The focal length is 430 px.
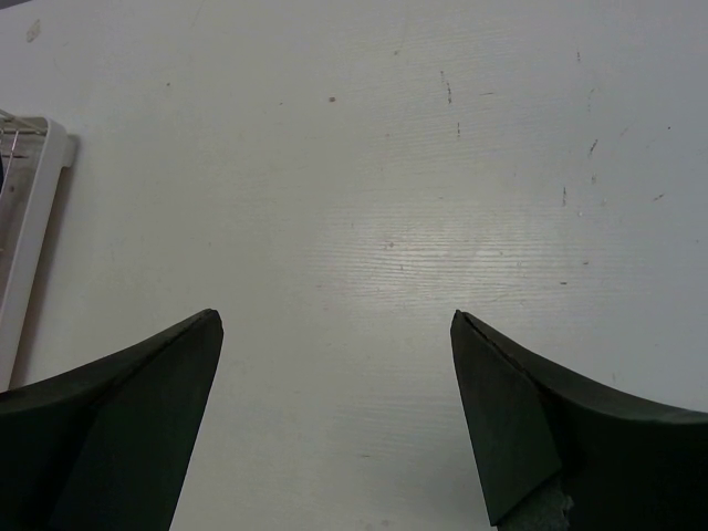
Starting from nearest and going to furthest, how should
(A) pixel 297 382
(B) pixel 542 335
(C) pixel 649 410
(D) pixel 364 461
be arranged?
(C) pixel 649 410 → (B) pixel 542 335 → (D) pixel 364 461 → (A) pixel 297 382

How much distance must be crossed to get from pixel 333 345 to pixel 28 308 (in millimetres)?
389

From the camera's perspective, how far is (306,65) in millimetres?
432

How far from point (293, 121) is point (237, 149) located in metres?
0.067

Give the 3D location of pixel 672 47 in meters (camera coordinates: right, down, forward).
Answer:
(0.242, -0.172, 0.327)

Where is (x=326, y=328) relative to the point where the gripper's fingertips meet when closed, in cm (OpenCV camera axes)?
(-1.8, 3.3, 23.4)

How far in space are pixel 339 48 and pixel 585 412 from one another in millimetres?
434

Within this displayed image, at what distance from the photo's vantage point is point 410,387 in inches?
13.88

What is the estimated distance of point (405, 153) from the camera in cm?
38.4

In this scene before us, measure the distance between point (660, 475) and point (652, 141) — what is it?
0.349 metres

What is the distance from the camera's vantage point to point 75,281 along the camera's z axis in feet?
1.602

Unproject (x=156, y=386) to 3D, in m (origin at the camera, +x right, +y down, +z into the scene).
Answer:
(-0.046, 0.027, 0.101)

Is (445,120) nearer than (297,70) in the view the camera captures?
Yes

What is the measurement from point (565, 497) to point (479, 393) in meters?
0.046

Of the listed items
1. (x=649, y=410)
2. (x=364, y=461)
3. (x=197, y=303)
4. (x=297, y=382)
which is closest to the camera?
(x=649, y=410)

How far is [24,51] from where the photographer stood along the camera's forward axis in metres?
0.578

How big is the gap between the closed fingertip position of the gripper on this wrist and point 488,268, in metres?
0.229

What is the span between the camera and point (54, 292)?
49.6 cm

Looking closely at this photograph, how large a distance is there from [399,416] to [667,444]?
1.047 feet

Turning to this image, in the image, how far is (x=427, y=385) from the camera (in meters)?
0.349

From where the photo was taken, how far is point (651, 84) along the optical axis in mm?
328

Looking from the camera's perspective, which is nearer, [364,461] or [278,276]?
[364,461]

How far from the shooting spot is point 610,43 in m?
0.342

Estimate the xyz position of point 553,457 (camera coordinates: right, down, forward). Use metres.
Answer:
(0.035, 0.032, 0.075)

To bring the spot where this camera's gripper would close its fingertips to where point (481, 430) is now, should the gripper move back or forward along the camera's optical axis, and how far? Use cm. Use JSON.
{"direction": "back", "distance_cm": 3.3}

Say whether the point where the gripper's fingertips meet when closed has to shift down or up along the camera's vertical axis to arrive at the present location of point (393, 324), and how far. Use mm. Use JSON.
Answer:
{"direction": "down", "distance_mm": 28}

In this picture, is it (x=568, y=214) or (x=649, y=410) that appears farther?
(x=568, y=214)
